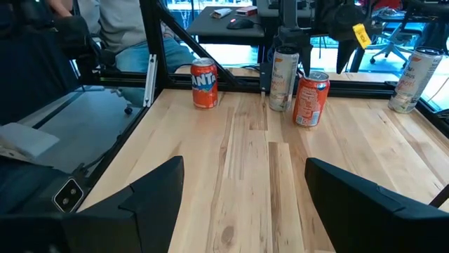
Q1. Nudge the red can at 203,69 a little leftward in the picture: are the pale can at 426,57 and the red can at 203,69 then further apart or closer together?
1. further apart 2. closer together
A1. 1. further apart

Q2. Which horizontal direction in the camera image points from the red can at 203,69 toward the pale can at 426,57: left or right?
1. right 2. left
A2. 1. right

